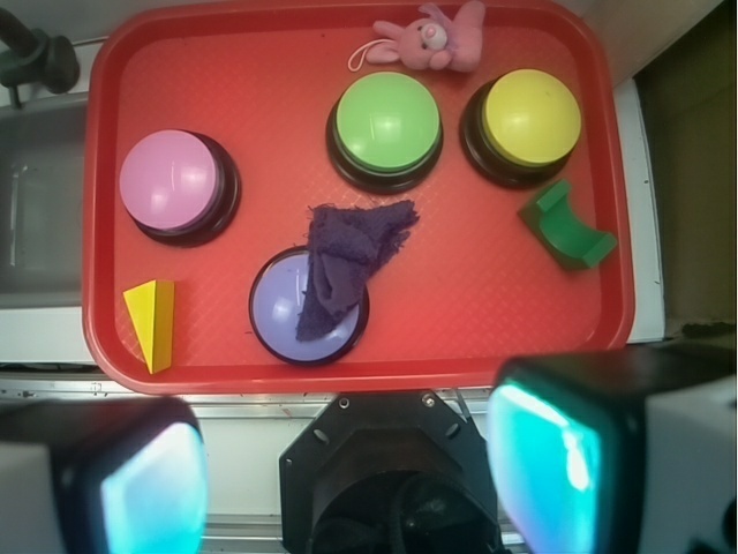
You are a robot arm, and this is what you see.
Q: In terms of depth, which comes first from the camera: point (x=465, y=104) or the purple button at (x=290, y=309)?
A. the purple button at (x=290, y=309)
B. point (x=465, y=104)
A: A. the purple button at (x=290, y=309)
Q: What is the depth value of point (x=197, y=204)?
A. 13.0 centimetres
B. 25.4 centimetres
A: B. 25.4 centimetres
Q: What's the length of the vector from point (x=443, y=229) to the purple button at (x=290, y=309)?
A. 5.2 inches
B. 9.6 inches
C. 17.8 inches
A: A. 5.2 inches
